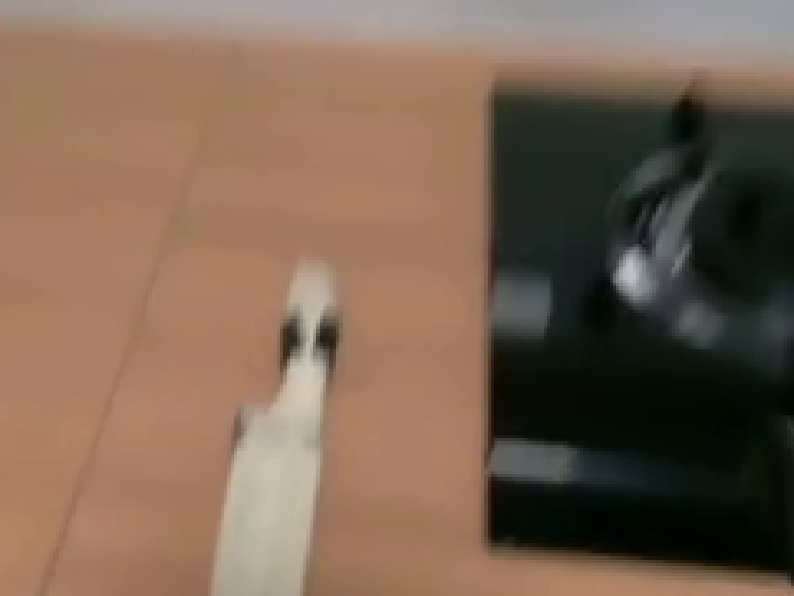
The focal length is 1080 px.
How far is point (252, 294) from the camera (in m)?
0.606
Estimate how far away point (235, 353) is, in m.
0.574
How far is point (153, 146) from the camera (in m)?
0.706
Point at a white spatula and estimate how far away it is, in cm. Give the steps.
Location: (268, 505)
Edges: (230, 478), (315, 490)
Apparent size = sqrt((315 - 230)**2 + (490 - 478)**2) = 86 px
True size ~ 4.0 cm
Distance from the camera = focal length * true size / apparent size = 1080 * 4.0 / 86 = 50.2 cm
